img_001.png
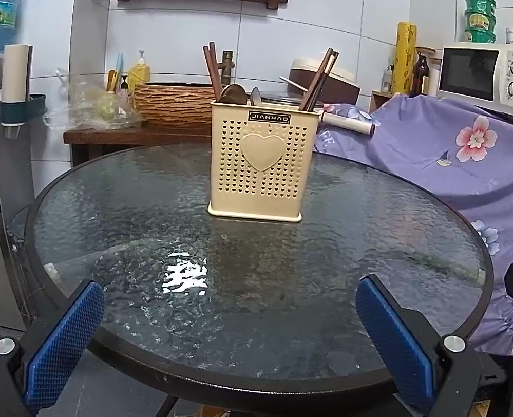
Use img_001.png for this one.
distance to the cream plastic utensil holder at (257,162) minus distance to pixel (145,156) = -11 inches
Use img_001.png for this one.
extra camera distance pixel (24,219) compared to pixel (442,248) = 15 inches
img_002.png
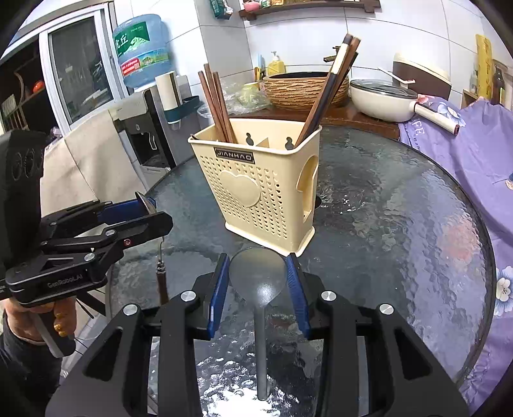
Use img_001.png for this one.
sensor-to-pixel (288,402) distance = 7 inches
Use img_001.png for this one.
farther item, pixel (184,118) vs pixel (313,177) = pixel (184,118)
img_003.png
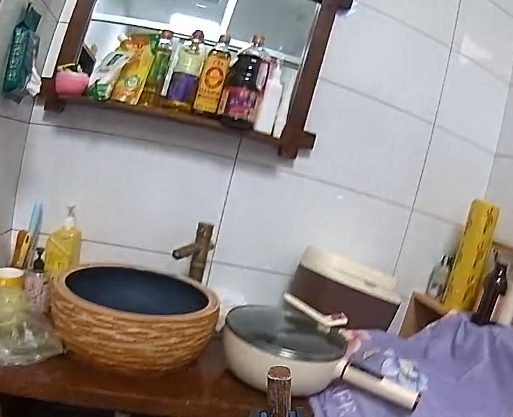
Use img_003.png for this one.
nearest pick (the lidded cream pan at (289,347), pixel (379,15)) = the lidded cream pan at (289,347)
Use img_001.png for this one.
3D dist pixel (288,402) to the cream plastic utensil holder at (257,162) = 12 inches
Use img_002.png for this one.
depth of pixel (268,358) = 7 inches
